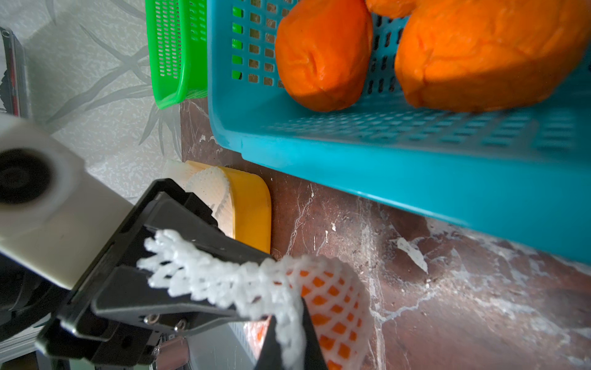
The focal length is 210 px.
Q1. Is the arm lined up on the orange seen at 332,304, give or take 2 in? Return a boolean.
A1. True

